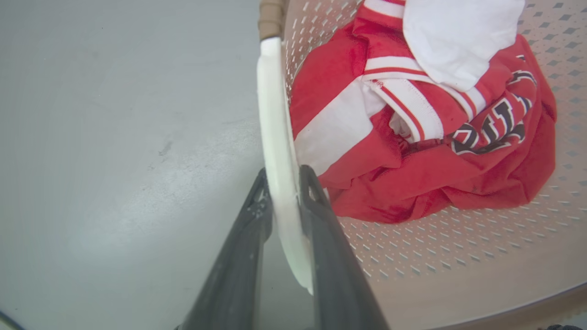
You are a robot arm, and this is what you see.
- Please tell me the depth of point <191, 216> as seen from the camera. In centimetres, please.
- 26.2 cm
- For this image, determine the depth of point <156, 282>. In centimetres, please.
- 26.7 cm
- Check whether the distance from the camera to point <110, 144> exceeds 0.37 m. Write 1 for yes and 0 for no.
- 0
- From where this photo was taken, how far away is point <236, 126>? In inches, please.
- 10.0 in
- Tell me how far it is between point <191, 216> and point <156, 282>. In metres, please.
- 0.096 m
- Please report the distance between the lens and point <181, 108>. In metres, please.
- 0.247 m
